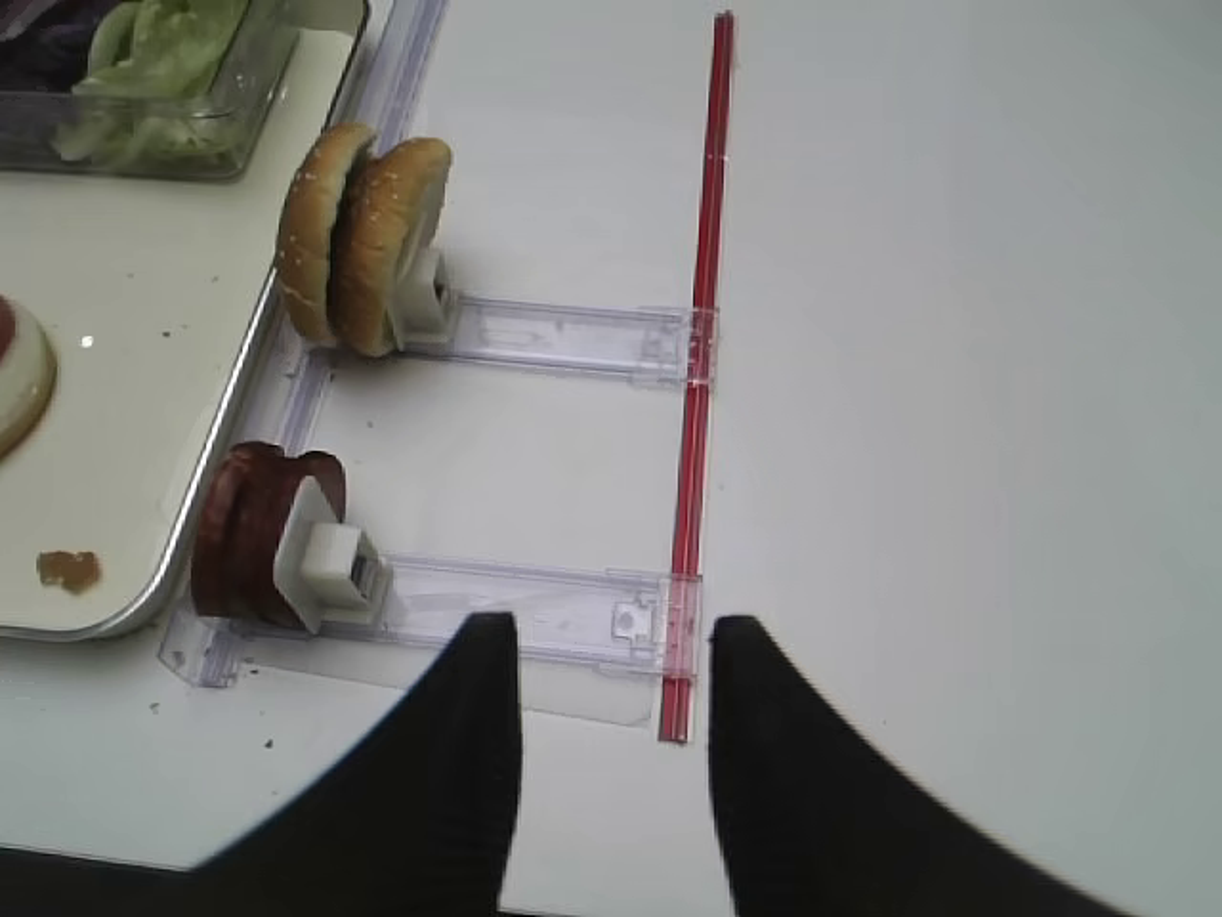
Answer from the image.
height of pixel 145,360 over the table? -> about 0 millimetres
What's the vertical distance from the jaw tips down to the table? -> about 215 millimetres
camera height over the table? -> about 334 millimetres
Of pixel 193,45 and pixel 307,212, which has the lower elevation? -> pixel 193,45
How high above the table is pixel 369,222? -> about 78 millimetres
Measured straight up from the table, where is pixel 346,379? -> about 0 millimetres
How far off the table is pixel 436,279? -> about 37 millimetres
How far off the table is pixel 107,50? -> about 38 millimetres
